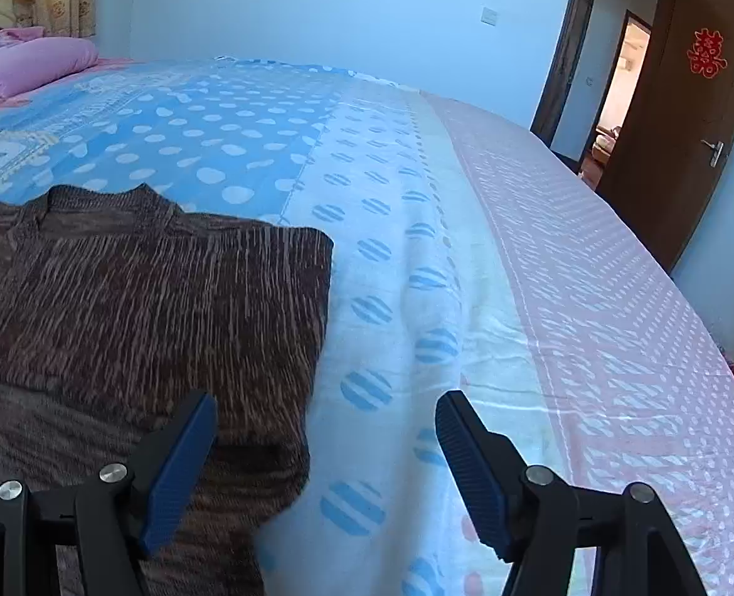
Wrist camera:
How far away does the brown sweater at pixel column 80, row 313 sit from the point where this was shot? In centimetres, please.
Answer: ~18.9 cm.
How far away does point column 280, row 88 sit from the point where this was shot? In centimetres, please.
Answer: ~76.0 cm.
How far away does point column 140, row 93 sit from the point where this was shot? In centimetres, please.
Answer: ~58.6 cm.
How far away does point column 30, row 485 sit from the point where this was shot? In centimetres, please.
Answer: ~10.9 cm.
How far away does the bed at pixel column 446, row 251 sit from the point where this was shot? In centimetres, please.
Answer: ~34.5 cm.
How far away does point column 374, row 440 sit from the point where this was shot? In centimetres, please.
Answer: ~19.2 cm.
